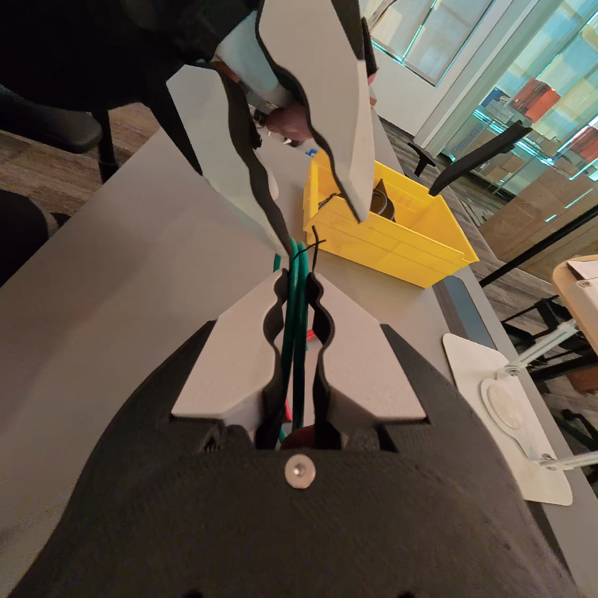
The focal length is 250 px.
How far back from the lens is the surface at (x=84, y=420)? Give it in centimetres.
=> 18.9 cm.
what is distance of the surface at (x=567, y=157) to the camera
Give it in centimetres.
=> 414.0 cm.
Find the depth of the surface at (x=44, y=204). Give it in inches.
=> 42.1 in.
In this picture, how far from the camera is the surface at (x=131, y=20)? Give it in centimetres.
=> 10.7 cm.
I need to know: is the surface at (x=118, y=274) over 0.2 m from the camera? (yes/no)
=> Yes.
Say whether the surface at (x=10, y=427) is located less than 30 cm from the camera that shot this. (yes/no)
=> Yes.
